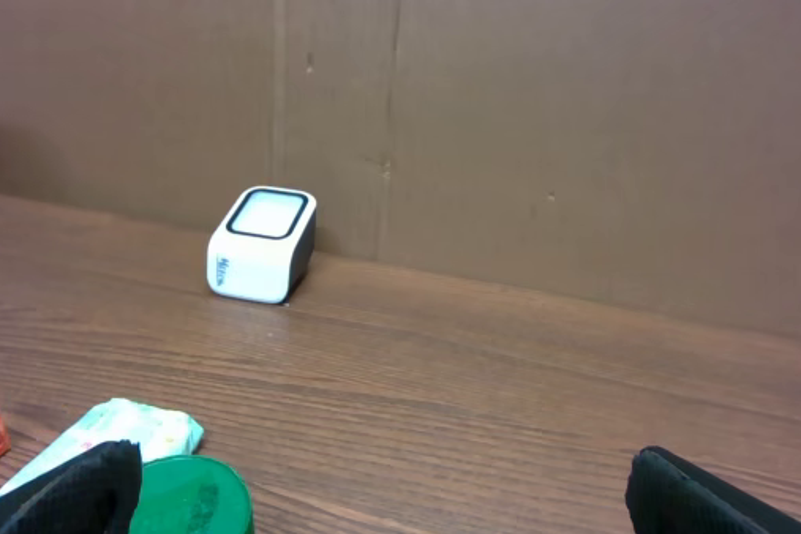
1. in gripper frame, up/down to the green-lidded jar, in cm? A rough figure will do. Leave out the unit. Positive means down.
10
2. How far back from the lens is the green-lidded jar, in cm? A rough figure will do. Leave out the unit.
20
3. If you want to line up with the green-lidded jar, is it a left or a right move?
left
